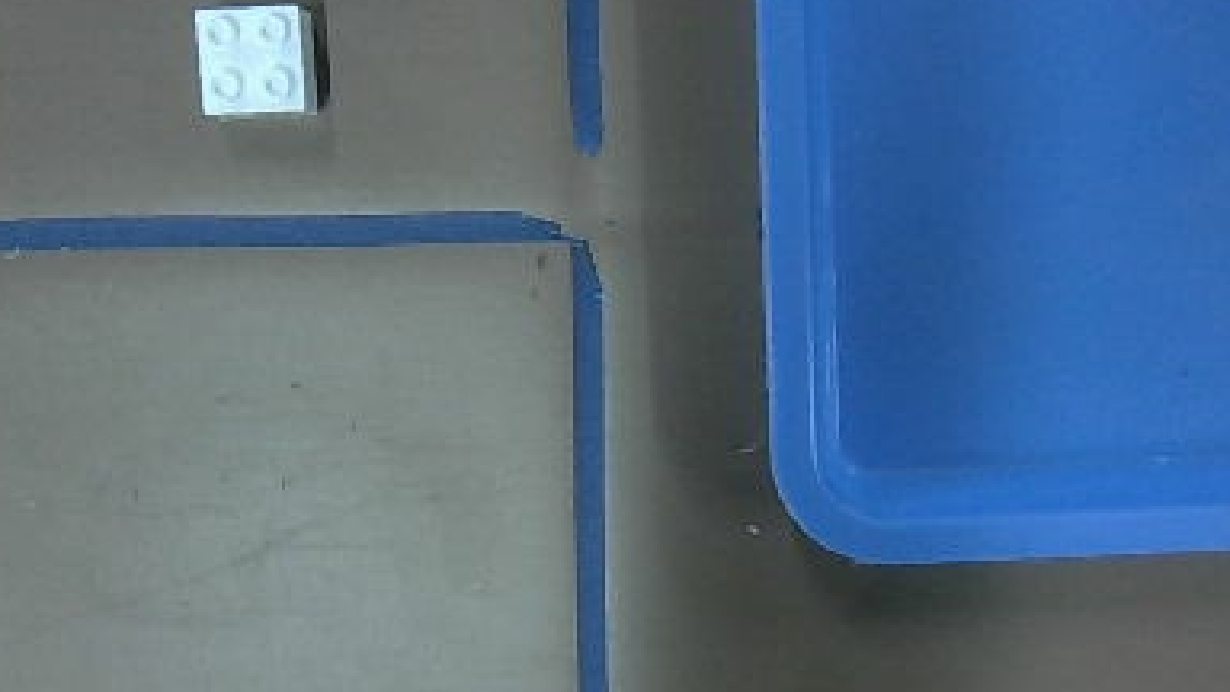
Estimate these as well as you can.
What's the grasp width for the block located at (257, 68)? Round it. Approximately 3 centimetres.
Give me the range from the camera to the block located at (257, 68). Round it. Depth: 46 centimetres.
